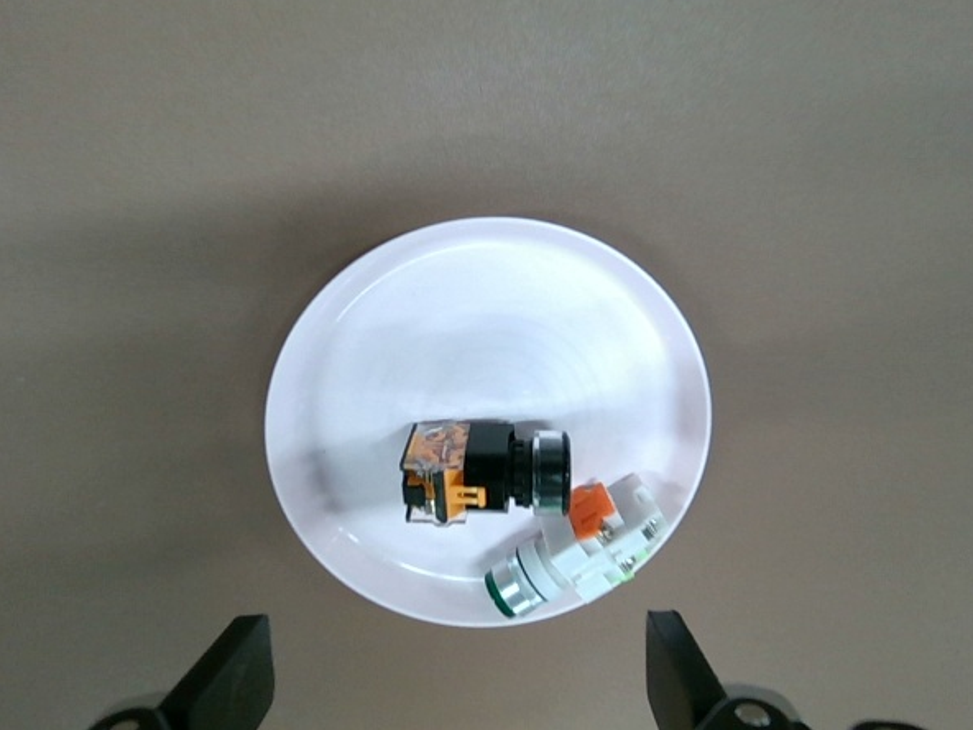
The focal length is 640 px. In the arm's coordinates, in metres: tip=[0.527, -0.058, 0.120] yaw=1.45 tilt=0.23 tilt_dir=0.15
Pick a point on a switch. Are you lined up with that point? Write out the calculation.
Switch: pixel (472, 472)
Where the gripper would land: (454, 472)
Gap right in the image ≈ 0.007 m
Gap up in the image ≈ 0.000 m
Image right, in the arm's axes = (cos(yaw), sin(yaw)) = (cos(1.45), sin(1.45)) = (0.121, 0.993)
Image up, in the arm's axes = (-sin(yaw), cos(yaw)) = (-0.993, 0.121)
Move = gap right × image right + gap up × image up = 0.007 × (0.121, 0.993) + 0.000 × (-0.993, 0.121) = (0.001, 0.007) m
Goal = tip + move = (0.527, -0.058) + (0.001, 0.007) = (0.528, -0.051) m
Distance to move = √(0.001² + 0.007²) = 0.007 m
Lined up (within 0.02 m)? 0.007 < 0.02, so yes
